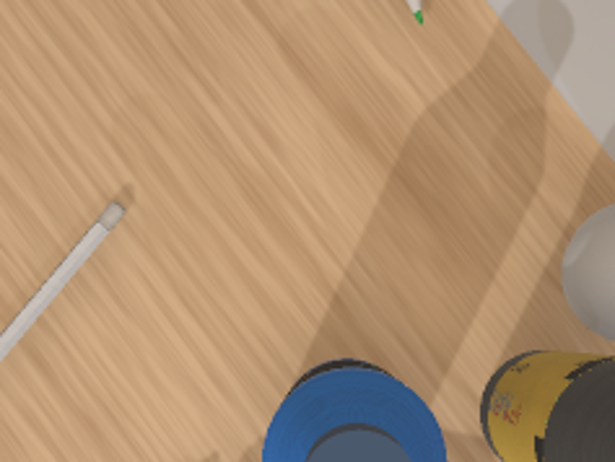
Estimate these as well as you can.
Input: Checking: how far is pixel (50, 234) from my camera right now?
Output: approx. 29.4 centimetres
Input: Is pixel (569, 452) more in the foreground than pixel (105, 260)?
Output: yes
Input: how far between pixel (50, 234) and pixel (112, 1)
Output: approx. 10.7 centimetres
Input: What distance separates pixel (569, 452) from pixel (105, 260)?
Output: approx. 20.3 centimetres
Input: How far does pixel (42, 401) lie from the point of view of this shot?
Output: approx. 28.4 centimetres
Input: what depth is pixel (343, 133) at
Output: approx. 29.7 centimetres
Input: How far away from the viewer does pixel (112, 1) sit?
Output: approx. 30.9 centimetres
